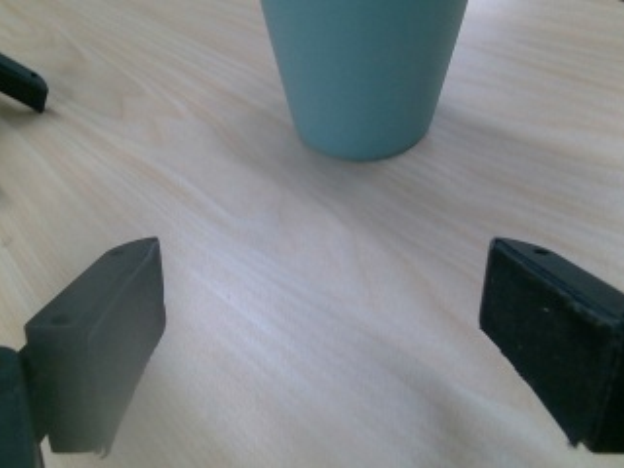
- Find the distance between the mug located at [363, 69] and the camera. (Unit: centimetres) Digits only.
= 15.9
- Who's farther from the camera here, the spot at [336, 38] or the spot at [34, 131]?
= spot at [34, 131]
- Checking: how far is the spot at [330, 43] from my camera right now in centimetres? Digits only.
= 15.2
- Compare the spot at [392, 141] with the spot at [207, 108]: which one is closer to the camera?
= spot at [392, 141]
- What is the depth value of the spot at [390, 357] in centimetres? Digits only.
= 14.5
